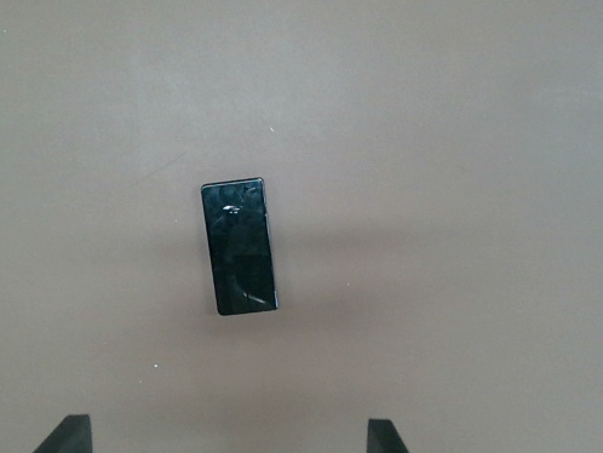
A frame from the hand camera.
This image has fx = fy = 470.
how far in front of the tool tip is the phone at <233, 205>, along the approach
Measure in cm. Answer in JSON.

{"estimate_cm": 39.0}

